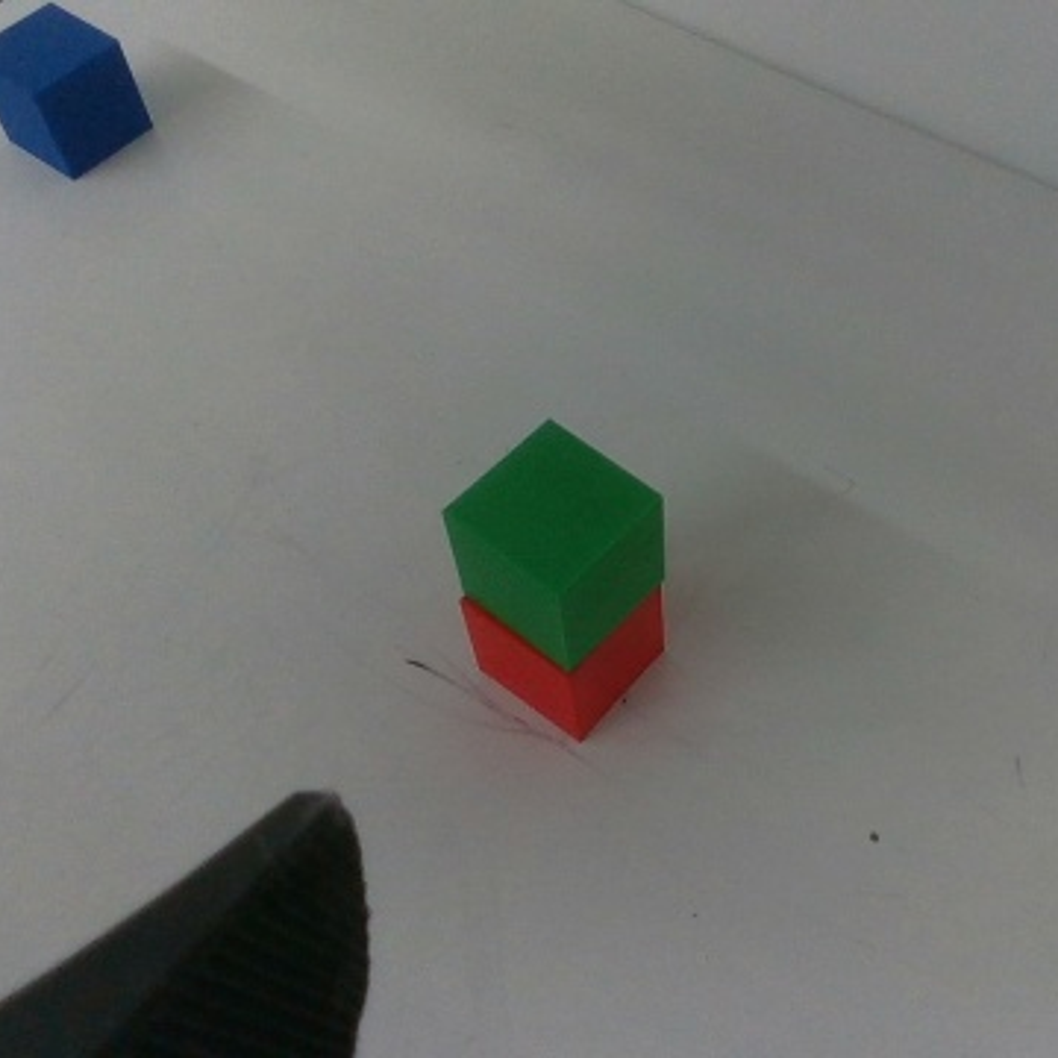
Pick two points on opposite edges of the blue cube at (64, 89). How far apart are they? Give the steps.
True span ≈ 6.7 cm
Edge pixels: (3, 126), (122, 55)
Span in the image = √((122 − 3)² + (126 − 55)²) = 139 px
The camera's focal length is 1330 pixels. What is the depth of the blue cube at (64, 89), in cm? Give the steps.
Depth = focal length × true span ÷ span in the image = 1330 × 6.7 ÷ 139 = 64.1 cm
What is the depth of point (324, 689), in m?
0.50
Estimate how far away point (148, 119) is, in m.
0.65
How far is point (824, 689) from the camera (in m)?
0.50
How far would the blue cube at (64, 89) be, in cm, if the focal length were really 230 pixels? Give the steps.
Depth = focal length × true span ÷ span in the image = 230 × 6.7 ÷ 139 = 11.1 cm
